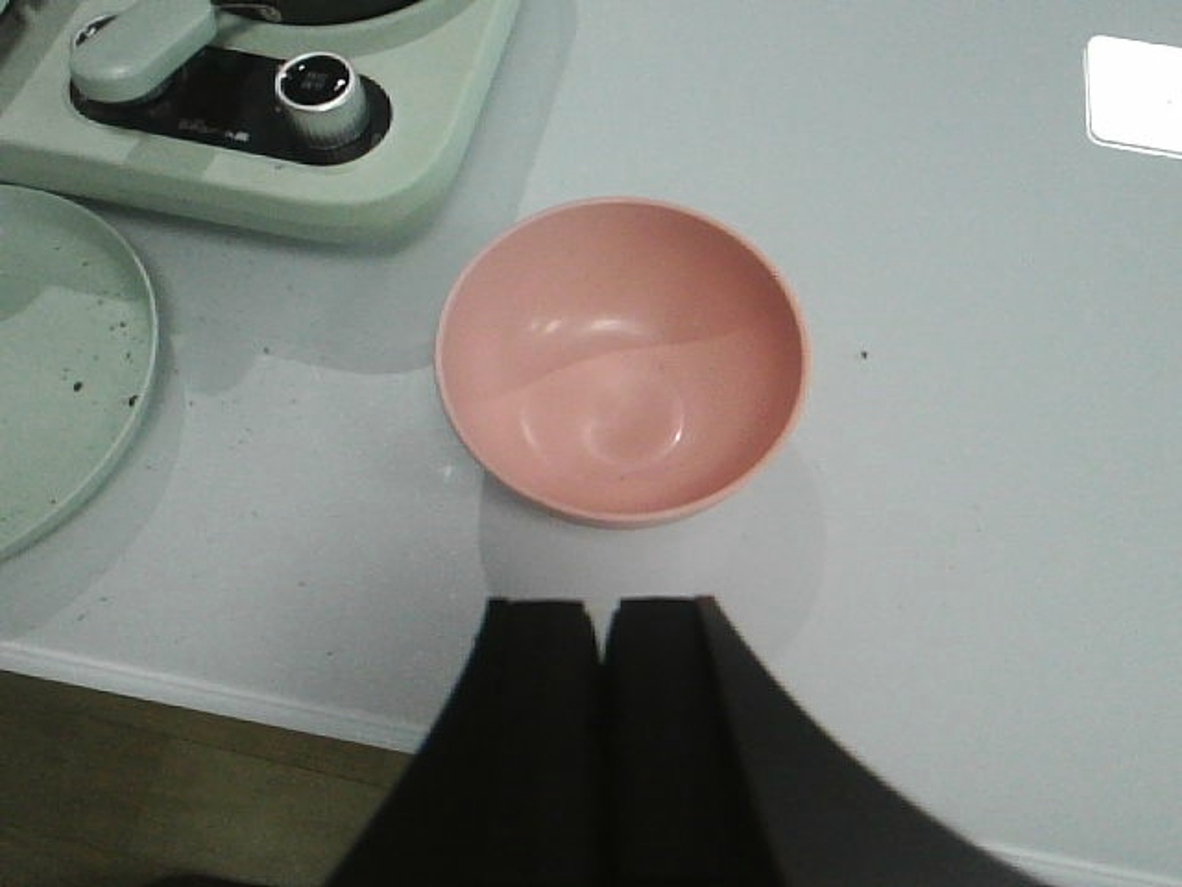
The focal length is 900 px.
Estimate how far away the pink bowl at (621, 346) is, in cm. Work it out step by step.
True size ≈ 12.8 cm
Edge pixels: (501, 478), (740, 239)
Size in pixels = √((740 − 501)² + (478 − 239)²) = 338 px
Distance from the camera = focal length × true size / size in pixels = 900 × 12.8 / 338 = 34.1 cm
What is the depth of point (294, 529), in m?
0.346
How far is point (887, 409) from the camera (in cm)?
36.9
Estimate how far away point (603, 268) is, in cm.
35.2
